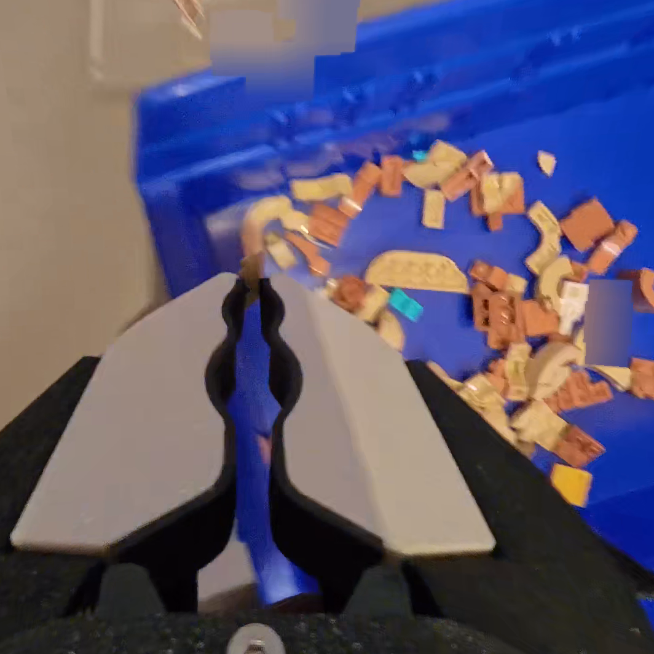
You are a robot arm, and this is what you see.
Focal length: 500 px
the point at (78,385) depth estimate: 3.3 in.
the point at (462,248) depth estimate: 9.7 in.
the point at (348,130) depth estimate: 7.4 in.
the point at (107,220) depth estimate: 8.5 in.
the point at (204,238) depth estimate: 8.2 in.
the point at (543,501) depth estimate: 3.0 in.
